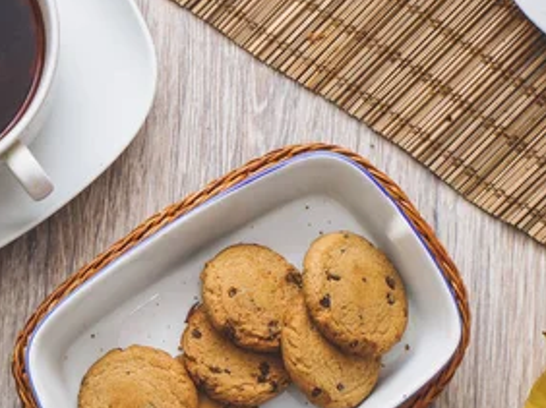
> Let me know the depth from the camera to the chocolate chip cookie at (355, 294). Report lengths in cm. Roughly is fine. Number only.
71
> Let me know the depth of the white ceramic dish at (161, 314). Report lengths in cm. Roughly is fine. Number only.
74
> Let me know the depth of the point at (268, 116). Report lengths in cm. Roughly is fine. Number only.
76
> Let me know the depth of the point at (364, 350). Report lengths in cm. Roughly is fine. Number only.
71
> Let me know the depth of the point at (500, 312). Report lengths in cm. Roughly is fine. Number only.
75
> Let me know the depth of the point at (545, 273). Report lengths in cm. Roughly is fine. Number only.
75
